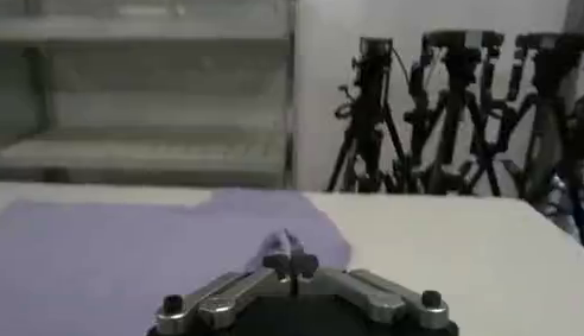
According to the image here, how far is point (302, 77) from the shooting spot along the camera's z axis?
4.980 feet

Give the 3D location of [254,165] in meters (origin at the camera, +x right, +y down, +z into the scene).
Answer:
(-0.127, -0.007, 1.320)

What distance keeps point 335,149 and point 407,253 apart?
96.0 cm

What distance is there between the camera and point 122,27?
1.39 metres

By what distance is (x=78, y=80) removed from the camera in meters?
1.43

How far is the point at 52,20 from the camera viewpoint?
1316mm

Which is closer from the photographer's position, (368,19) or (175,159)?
(175,159)

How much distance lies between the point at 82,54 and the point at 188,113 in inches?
17.12

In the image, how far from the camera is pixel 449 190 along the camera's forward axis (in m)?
1.20

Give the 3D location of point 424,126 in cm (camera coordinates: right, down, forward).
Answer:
(38.5, -12.0, 116.2)

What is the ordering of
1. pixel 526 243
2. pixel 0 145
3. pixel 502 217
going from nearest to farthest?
1. pixel 526 243
2. pixel 502 217
3. pixel 0 145

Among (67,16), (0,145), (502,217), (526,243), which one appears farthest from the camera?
(67,16)

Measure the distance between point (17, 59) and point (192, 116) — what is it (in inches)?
23.55

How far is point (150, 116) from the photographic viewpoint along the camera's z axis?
4.752 ft

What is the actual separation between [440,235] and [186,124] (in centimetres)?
104.5

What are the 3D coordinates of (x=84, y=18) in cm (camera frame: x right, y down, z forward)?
(-74.0, -53.3, 138.4)

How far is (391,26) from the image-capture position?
152.7cm

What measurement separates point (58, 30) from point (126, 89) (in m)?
0.29

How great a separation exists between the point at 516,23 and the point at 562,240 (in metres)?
1.19

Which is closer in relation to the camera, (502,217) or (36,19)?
(502,217)

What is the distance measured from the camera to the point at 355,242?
64.8 cm

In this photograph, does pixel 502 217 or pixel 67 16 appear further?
pixel 67 16

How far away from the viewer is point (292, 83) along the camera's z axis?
4.511 feet
